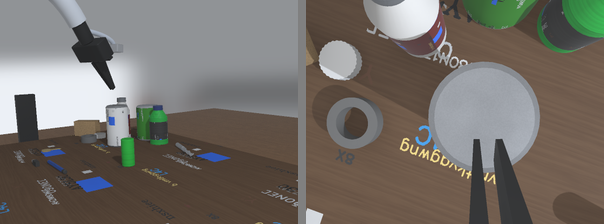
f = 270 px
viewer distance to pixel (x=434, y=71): 27.5 centimeters
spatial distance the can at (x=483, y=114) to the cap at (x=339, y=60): 17.8 centimeters
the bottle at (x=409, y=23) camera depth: 17.1 centimeters
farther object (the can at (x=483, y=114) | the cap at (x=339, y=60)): the cap
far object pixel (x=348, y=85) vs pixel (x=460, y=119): pixel (x=348, y=85)
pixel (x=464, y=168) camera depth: 15.9 centimeters
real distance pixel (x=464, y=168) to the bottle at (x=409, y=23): 9.7 centimeters
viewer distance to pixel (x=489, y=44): 27.1 centimeters
